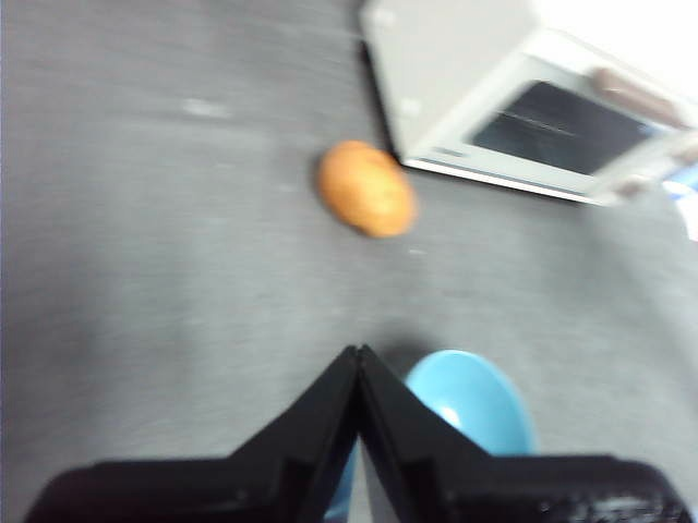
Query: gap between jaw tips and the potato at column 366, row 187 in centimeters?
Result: about 30.5 centimeters
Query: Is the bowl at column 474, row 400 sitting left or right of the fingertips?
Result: right
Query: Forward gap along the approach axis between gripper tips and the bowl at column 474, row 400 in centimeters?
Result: about 22.6 centimeters
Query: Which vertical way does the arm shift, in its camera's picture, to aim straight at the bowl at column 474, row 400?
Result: down
